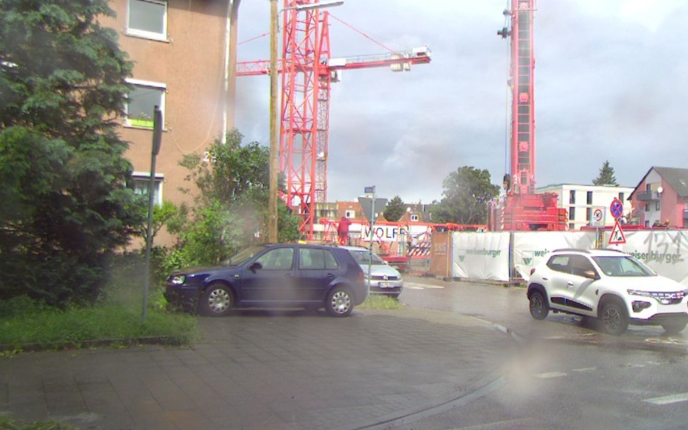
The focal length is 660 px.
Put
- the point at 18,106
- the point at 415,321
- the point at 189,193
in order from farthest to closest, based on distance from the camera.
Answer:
the point at 189,193, the point at 415,321, the point at 18,106

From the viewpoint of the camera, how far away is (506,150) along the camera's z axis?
33.9 m

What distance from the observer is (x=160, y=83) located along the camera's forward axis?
70.7 ft

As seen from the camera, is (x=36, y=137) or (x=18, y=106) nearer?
(x=36, y=137)

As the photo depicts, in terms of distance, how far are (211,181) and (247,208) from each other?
379cm

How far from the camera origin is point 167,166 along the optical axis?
21.5m

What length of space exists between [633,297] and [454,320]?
3314mm

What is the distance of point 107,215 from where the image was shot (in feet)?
35.7

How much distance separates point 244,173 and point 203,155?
9.67 feet

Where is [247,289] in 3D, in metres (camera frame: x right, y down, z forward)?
(-1.81, 1.37, 12.53)

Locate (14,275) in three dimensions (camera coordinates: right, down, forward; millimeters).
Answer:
(-5199, 921, 10635)

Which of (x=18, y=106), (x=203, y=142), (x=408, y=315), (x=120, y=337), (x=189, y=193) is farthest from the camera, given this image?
(x=189, y=193)

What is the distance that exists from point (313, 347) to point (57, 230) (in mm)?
5198

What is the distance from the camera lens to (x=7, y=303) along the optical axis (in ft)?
34.1

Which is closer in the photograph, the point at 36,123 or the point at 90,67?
the point at 36,123

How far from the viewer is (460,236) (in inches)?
1029

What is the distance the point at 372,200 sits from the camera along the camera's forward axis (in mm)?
17147

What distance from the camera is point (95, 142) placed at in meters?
11.4

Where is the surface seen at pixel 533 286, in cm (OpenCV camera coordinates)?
(413, 149, 1400)

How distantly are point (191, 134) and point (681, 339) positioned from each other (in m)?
16.1

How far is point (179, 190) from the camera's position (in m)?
21.7

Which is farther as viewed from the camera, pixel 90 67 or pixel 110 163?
pixel 90 67

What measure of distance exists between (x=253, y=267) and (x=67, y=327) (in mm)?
4500
